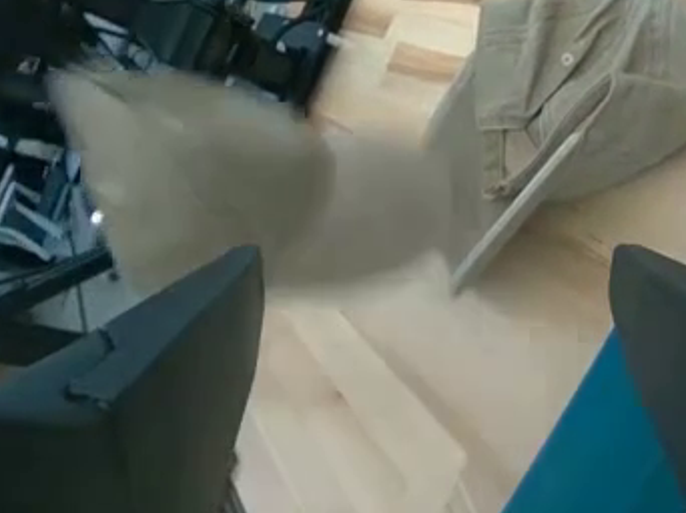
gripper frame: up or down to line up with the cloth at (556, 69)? The gripper should go down.
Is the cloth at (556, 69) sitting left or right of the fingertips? The answer is right.
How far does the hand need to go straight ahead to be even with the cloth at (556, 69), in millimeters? Estimated 315 mm.
